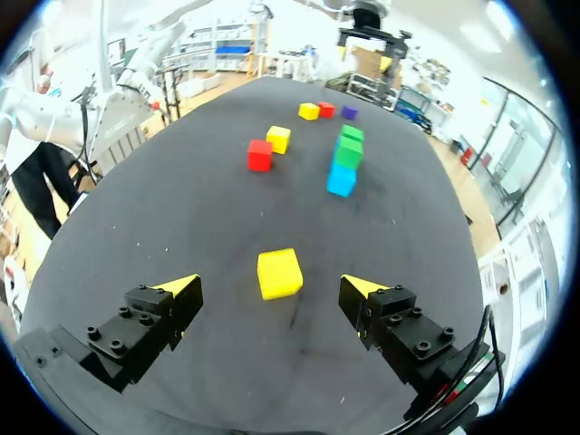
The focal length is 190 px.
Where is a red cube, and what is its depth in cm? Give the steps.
Position in the image: (260, 149)
Edges: (247, 155), (271, 155)
Span in the image = 271 - 247 = 24 px
Physical span ~ 3.1 cm
Depth = focal length * physical span / span in the image = 190 * 3.1 / 24 = 24.5 cm
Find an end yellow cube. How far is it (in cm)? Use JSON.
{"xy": [309, 111], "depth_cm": 37.1}
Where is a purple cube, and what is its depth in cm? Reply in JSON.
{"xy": [349, 112], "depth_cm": 42.1}
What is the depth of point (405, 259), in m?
0.19
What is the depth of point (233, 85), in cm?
294.3
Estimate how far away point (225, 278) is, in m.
0.16
